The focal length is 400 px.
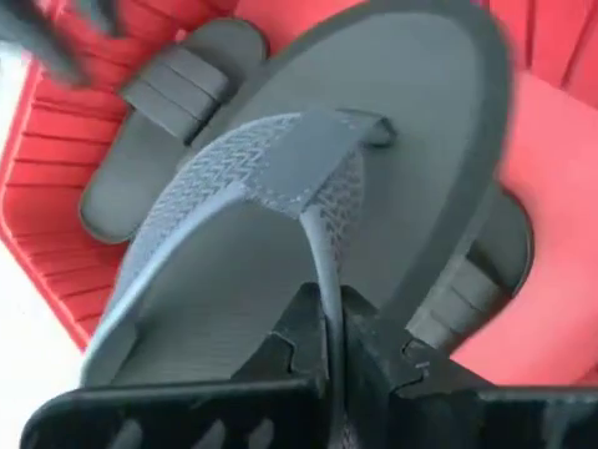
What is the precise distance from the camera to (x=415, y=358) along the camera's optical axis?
0.066m

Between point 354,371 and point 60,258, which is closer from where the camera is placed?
point 354,371

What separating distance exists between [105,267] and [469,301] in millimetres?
364

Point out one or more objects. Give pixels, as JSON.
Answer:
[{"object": "grey thong flip-flop", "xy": [303, 213]}]

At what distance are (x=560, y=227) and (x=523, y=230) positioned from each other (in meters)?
0.031

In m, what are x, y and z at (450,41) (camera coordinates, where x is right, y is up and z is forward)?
(0.052, 0.063, 0.139)

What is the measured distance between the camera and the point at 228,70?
0.389m

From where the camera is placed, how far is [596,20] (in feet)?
0.702

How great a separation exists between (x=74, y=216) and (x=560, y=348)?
497 millimetres

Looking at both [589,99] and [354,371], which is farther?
[589,99]

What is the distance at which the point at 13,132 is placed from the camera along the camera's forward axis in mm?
378

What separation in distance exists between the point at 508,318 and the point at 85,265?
41.5 centimetres

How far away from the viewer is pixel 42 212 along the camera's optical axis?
42.7 cm

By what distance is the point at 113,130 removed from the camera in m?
0.435

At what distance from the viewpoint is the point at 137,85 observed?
1.279 feet

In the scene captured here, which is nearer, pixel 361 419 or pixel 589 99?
pixel 361 419

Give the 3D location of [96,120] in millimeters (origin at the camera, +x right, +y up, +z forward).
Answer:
(-210, 108, 414)

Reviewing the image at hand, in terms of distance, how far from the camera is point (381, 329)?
7.7 centimetres
